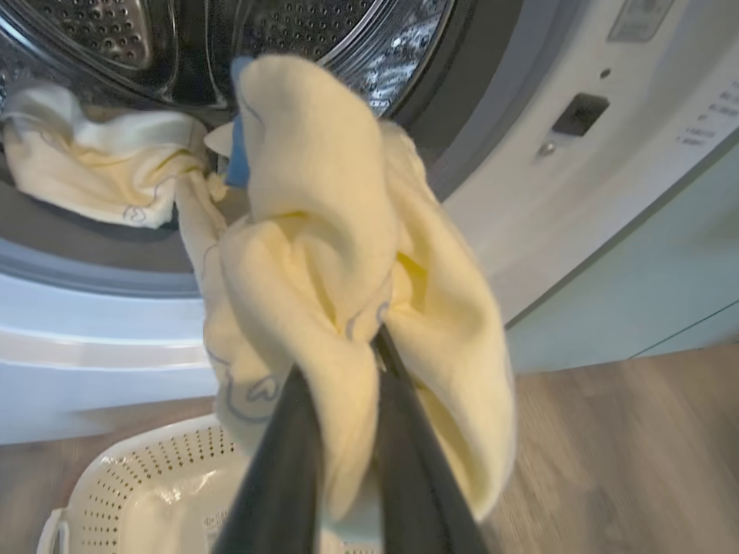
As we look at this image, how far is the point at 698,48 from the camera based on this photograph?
15.4 cm

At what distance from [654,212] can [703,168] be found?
0.124ft

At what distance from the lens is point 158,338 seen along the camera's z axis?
0.896 ft

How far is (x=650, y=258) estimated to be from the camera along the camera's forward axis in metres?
0.324

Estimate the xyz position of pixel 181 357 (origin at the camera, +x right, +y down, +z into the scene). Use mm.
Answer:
(-152, 65, 296)

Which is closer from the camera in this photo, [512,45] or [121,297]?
[512,45]

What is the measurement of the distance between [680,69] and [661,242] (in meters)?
0.181

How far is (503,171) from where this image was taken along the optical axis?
0.691 feet

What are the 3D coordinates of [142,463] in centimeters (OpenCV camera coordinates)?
(-23.5, 19.4, 37.5)

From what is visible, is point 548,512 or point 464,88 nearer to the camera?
point 464,88

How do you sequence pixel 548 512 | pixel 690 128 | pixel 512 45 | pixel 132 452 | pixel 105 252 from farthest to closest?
1. pixel 548 512
2. pixel 132 452
3. pixel 105 252
4. pixel 690 128
5. pixel 512 45

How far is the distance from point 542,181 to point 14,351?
35.1 centimetres

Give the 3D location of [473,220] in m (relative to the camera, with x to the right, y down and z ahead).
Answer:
(0.065, -0.036, 0.242)

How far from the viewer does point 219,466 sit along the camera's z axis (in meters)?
0.459

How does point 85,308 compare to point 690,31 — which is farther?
point 85,308

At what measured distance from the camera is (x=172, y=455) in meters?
0.392

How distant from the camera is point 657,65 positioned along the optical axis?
16.5 centimetres

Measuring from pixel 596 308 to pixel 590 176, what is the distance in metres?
0.228

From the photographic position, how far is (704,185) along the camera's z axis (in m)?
0.247

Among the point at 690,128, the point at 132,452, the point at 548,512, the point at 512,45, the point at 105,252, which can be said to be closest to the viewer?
the point at 512,45

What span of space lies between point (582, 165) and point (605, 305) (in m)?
0.242

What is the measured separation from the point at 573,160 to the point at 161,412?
15.67 inches

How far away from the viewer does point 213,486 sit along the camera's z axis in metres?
0.461
